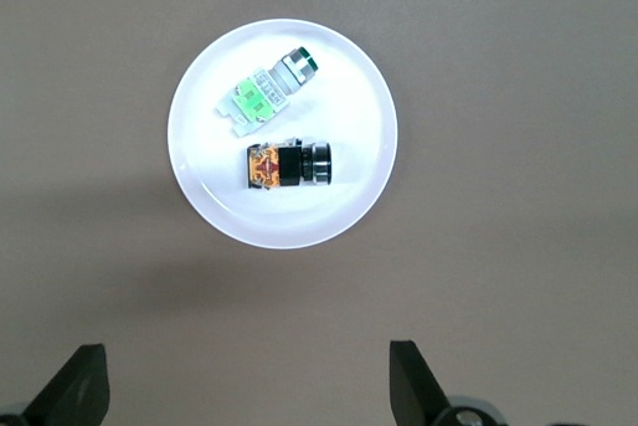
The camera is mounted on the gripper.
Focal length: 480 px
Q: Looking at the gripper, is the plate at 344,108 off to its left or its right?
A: Confirmed: right.
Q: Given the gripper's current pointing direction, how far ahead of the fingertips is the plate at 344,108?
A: 24.5 centimetres in the pointing direction.
